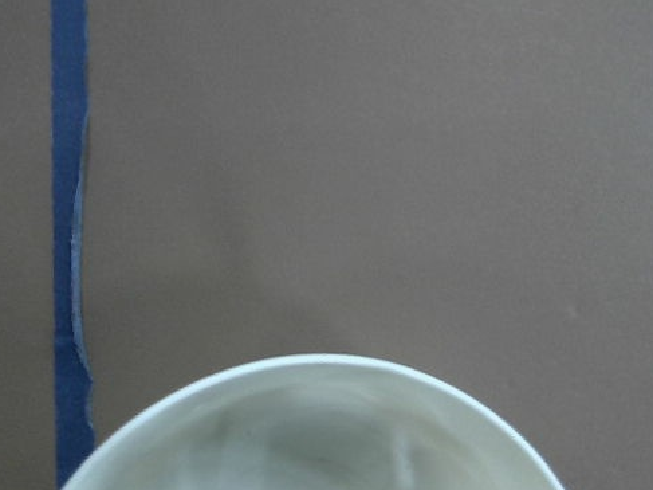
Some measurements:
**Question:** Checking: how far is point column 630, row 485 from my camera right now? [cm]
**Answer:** 18.3 centimetres

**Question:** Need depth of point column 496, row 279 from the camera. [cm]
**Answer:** 18.4 centimetres

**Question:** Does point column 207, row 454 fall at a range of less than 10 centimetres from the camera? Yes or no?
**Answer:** no

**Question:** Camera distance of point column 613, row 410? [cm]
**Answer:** 18.4 centimetres

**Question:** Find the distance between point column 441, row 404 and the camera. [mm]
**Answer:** 142 millimetres

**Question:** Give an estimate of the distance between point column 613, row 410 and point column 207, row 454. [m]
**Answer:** 0.118 metres

